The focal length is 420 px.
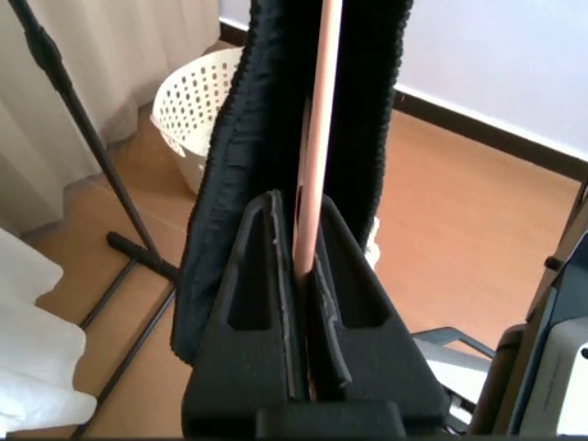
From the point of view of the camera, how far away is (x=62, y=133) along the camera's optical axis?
1.179m

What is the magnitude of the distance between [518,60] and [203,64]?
945 mm

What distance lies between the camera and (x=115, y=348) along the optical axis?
1143 mm

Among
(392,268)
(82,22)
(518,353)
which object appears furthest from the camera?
(392,268)

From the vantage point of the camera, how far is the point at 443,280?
1315mm

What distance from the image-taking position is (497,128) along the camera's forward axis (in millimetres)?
1503

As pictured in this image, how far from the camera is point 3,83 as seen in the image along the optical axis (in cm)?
93.1

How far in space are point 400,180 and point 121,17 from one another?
1.036 m

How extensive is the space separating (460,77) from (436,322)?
79.0cm

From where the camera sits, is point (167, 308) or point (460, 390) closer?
point (460, 390)

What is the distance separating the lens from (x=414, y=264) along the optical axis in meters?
1.336

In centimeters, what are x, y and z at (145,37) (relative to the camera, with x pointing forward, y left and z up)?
(132.0, 48.6, 59.7)

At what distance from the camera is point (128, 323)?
1177mm

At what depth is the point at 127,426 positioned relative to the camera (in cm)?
105.1

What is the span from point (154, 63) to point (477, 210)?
4.002 ft

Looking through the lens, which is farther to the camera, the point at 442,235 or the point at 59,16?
the point at 442,235

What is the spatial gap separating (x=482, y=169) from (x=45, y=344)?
4.722ft

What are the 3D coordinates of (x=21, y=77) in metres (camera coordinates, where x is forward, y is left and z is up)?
(0.961, 0.669, 0.351)

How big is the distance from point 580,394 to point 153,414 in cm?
104.1

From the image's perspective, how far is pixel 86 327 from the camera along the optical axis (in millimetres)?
1147

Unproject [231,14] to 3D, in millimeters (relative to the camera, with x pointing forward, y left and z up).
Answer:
(1678, 258, 839)

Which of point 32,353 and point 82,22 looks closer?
point 32,353

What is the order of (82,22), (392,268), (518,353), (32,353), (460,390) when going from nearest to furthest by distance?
(518,353) → (32,353) → (460,390) → (82,22) → (392,268)
